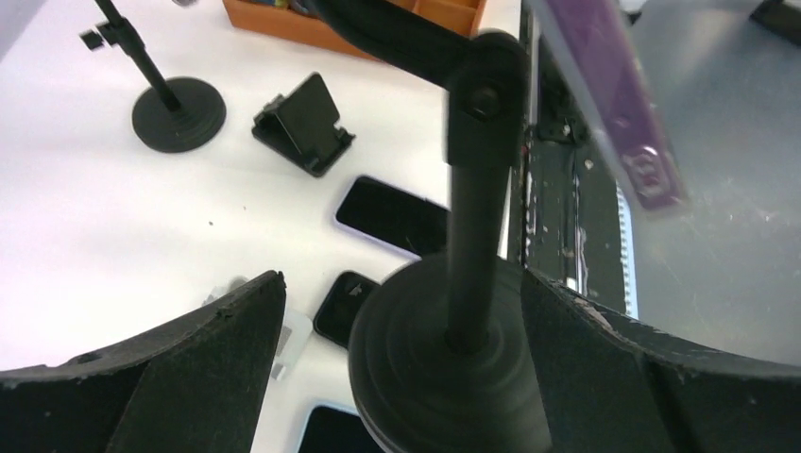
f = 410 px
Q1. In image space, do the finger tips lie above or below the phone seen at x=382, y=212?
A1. Below.

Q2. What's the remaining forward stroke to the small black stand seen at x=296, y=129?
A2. 28.4 cm.

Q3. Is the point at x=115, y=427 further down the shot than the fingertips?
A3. Yes.

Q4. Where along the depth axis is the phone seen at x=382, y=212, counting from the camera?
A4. 47.3 cm.

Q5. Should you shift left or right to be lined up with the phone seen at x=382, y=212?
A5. Left.

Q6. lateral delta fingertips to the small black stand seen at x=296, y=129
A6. Left: 11.7 cm.

